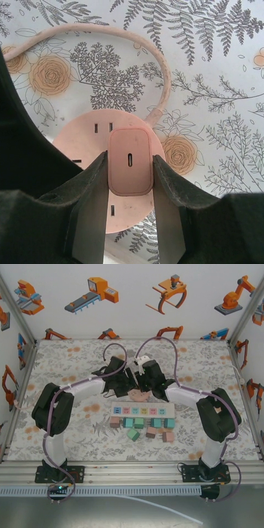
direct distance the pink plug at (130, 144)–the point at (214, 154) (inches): 4.6
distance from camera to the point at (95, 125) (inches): 7.2
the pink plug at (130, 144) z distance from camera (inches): 5.3
